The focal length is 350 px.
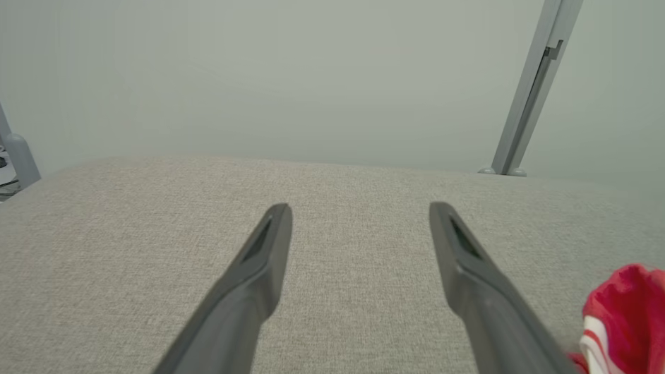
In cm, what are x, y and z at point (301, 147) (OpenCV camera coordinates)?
(-6.1, -8.1, 71.2)

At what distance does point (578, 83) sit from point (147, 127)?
2.768ft

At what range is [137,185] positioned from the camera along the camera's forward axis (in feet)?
1.151

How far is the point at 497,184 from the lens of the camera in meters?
0.379

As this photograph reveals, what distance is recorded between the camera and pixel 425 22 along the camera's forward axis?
58.0 centimetres

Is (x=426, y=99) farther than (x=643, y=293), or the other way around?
(x=426, y=99)

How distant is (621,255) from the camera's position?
0.267 metres

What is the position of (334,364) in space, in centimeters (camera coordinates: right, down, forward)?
(0.2, 9.6, 18.6)

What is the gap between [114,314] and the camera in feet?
0.703

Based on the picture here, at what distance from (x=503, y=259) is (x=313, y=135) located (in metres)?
0.498

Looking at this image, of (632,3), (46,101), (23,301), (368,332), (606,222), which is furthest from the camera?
(46,101)

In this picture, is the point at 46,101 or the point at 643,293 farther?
the point at 46,101

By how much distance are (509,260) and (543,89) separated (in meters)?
0.524

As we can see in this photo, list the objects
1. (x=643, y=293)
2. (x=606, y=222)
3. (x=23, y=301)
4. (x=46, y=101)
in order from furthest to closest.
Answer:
(x=46, y=101) → (x=606, y=222) → (x=23, y=301) → (x=643, y=293)

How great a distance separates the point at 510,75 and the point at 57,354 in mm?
706

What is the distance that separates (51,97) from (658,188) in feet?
4.274

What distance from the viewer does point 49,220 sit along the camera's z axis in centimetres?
30.1

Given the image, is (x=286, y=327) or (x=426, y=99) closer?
(x=286, y=327)

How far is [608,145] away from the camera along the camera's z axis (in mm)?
675

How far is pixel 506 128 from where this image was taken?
672mm

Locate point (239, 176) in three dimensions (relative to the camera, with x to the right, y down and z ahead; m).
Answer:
(-0.095, -0.011, 0.370)

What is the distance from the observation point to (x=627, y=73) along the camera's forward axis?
0.599 metres

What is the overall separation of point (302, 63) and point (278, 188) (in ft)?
1.173
